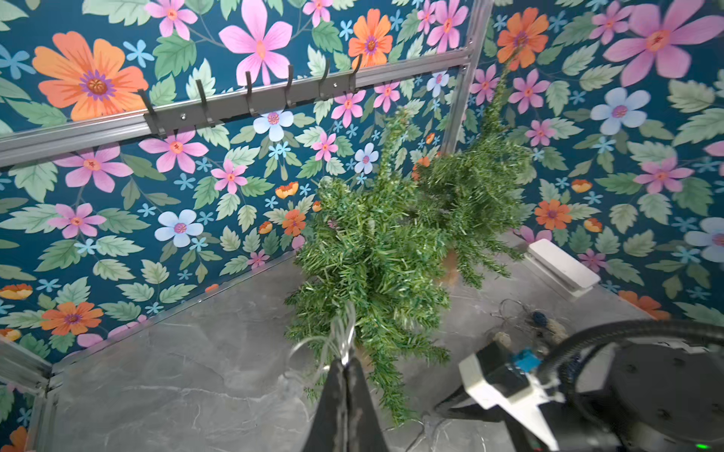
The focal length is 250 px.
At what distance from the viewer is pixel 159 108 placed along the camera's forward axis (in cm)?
40.3

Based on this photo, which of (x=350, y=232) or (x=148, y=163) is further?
(x=148, y=163)

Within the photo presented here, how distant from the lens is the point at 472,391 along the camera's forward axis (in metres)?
0.226

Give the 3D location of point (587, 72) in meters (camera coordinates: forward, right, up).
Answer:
(0.569, 0.536, 0.328)

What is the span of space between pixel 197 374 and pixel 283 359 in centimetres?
16.7

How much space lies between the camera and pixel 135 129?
400 mm

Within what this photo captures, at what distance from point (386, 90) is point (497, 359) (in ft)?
2.073

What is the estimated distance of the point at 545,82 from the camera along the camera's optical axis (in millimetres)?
638

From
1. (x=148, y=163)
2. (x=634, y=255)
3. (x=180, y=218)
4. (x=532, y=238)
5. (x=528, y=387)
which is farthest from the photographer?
(x=532, y=238)

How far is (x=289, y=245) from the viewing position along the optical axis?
2.461 ft

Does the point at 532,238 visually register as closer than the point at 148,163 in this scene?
No

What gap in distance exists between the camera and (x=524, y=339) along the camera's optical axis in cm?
54.5

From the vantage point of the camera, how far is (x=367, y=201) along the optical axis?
0.953 ft

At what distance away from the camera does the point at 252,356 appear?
1.731ft

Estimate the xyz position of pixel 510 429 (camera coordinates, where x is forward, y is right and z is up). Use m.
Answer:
(0.250, 0.159, -0.188)

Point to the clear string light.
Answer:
[344,336]

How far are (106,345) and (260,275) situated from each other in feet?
1.113

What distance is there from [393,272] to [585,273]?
0.610 meters
